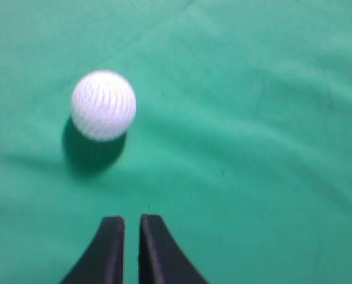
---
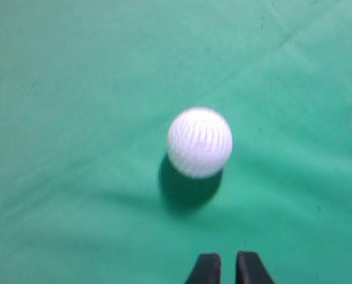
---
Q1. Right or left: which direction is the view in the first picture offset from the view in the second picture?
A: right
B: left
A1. A: right

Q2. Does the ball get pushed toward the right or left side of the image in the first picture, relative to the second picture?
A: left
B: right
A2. A: left

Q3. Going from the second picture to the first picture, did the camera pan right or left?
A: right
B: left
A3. A: right

